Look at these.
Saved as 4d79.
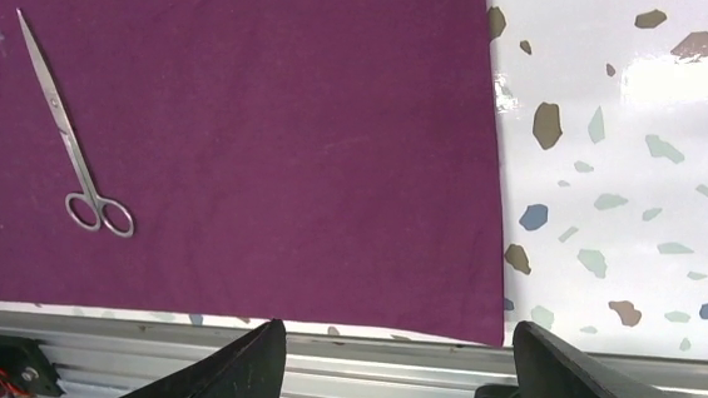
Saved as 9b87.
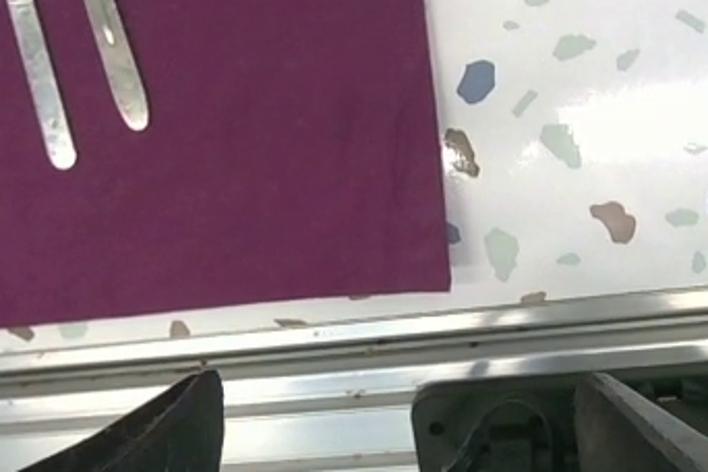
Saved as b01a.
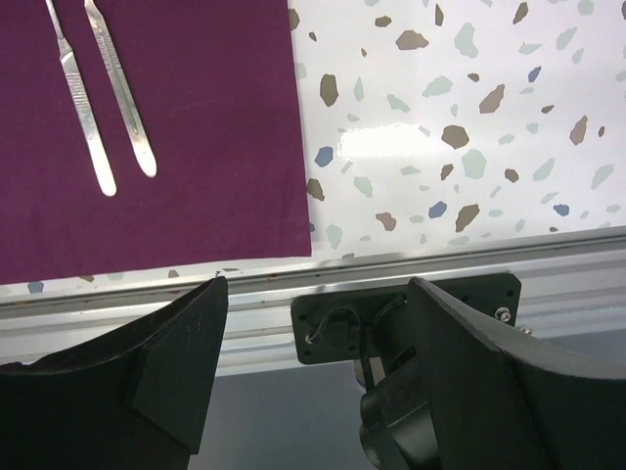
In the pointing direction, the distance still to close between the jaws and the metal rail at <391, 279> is one hundred three millimetres.
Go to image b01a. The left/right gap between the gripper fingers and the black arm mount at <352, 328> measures twenty-nine millimetres right.
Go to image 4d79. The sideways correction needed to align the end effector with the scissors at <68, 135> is one hundred ninety-nine millimetres left.
